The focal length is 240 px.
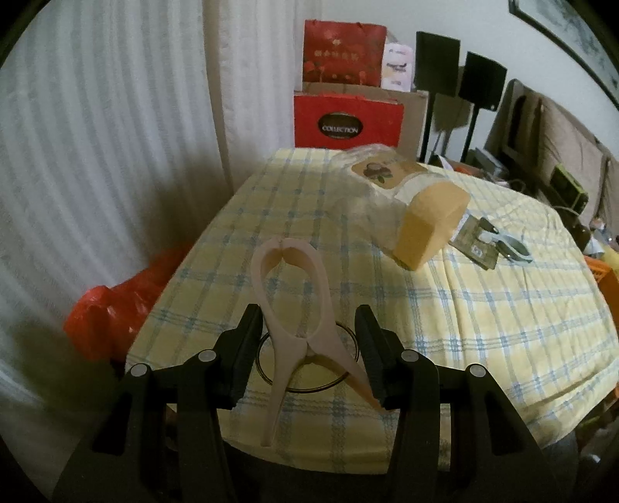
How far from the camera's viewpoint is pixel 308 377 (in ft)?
0.432

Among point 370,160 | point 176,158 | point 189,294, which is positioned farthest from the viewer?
point 176,158

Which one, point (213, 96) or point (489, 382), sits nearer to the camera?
point (489, 382)

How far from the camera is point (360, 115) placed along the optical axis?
530 mm

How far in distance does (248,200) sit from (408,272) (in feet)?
0.630

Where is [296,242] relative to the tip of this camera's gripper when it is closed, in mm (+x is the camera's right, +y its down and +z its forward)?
(-6, -38, 6)

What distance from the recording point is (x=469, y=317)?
0.156 m

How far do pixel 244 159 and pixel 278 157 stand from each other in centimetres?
5.5

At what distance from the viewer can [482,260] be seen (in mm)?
198

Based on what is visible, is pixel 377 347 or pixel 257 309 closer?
pixel 377 347

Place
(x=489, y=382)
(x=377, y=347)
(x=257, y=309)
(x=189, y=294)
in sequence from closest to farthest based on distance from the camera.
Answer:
(x=489, y=382), (x=377, y=347), (x=257, y=309), (x=189, y=294)

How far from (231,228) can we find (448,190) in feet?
0.696

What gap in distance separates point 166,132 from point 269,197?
19.2 cm

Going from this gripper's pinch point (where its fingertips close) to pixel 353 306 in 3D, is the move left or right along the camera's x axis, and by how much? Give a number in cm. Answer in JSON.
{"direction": "right", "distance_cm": 3.4}

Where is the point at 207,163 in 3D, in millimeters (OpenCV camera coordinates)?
(-159, -136, 337)

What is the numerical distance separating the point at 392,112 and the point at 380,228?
482 mm

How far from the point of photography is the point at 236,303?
0.568 feet

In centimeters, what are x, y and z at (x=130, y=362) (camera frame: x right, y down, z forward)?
(-13.4, 8.6, 12.8)

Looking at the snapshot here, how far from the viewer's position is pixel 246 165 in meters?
0.350

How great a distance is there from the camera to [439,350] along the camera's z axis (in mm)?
139

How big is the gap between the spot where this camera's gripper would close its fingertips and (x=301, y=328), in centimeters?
3.4

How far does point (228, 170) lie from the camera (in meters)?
0.364

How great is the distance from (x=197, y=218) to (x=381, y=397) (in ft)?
1.358

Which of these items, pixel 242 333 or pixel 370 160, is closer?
pixel 242 333

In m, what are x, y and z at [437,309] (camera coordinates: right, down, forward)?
(0.102, 0.048, 0.164)

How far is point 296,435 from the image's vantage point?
0.105 metres

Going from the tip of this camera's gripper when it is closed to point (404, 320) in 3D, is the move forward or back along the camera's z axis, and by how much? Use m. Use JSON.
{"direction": "forward", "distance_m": 0.029}
